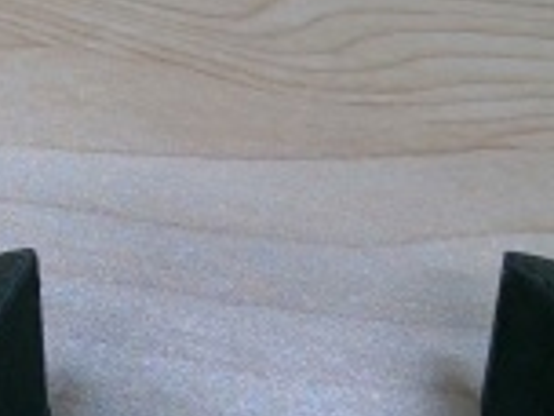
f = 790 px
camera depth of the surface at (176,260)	11.6 centimeters
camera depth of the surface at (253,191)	12.4 centimeters
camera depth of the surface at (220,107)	13.3 centimeters
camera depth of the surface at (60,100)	13.1 centimeters
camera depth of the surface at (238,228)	12.0 centimeters
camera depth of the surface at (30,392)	8.4 centimeters
